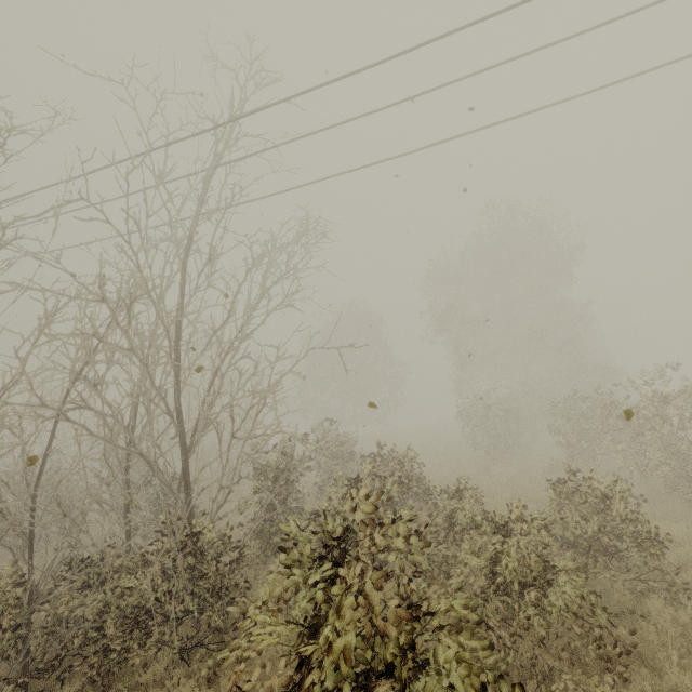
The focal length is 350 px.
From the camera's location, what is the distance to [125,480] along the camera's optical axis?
7848 millimetres

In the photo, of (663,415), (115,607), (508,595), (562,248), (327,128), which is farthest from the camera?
(562,248)

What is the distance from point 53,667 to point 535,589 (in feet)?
25.7

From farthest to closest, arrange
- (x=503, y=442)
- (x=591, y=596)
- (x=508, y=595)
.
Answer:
(x=503, y=442) → (x=508, y=595) → (x=591, y=596)

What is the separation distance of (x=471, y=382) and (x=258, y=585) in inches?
910

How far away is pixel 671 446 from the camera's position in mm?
10930

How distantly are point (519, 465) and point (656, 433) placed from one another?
27.9ft

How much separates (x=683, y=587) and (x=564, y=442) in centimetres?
1114

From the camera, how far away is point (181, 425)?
7.56m

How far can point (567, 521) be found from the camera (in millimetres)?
6754

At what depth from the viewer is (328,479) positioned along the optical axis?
1438cm

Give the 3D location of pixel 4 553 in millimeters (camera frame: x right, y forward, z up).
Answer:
(-13403, 13594, -8135)

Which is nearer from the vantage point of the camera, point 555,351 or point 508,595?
point 508,595

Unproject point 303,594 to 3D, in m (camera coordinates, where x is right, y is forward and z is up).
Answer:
(-0.38, 3.08, -2.21)

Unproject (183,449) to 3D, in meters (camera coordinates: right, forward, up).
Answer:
(-3.51, 7.46, -2.23)

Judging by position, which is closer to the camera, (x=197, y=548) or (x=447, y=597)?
(x=447, y=597)

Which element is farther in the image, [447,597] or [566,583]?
[566,583]

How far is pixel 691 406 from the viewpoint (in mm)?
10445

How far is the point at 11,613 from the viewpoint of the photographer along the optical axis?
5.86 m

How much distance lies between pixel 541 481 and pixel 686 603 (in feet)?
27.2

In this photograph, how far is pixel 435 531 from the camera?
24.0 ft

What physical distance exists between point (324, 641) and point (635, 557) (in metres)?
6.76

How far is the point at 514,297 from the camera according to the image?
28516 mm
